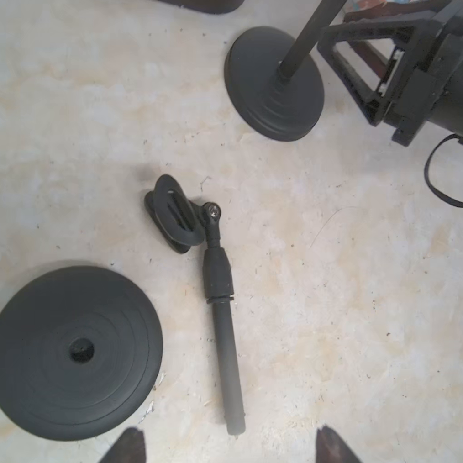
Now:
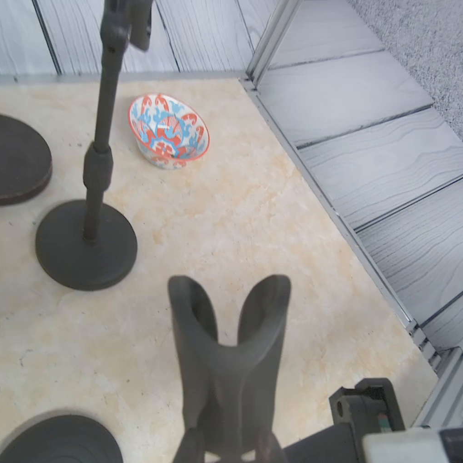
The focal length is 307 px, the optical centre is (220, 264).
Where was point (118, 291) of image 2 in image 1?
[295, 149]
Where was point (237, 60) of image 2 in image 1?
out of view
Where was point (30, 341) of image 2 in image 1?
[210, 168]
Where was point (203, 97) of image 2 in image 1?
out of view
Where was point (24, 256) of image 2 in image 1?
[213, 76]
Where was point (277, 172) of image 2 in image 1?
out of view
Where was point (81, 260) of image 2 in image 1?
[270, 99]
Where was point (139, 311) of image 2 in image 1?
[311, 179]
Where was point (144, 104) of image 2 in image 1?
out of view
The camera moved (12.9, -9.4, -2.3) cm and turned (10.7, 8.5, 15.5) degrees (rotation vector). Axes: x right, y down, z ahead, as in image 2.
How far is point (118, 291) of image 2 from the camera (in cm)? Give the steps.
Match in image 1: (295, 149)
Lens distortion: small, but non-square pixels can throw off triangulation
Depth by eye ~ 37.5 cm
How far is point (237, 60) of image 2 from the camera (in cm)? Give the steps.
Match in image 1: out of view, so can't triangulate
Depth by eye ~ 68.7 cm
